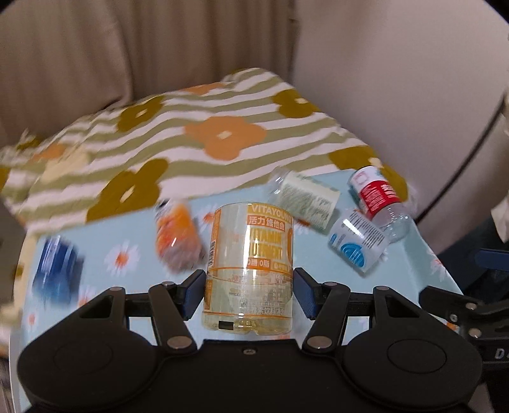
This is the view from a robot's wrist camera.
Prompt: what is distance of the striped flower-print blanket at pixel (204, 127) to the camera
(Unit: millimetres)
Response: ~834 mm

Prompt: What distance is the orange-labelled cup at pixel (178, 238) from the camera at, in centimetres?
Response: ~28.1 cm

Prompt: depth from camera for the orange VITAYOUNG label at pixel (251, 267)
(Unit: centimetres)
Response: ~12.9 cm

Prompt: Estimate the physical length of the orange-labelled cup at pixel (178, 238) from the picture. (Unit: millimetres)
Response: ~99 mm

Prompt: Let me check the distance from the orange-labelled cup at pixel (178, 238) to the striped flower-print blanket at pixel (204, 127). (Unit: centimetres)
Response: ~67.3 cm

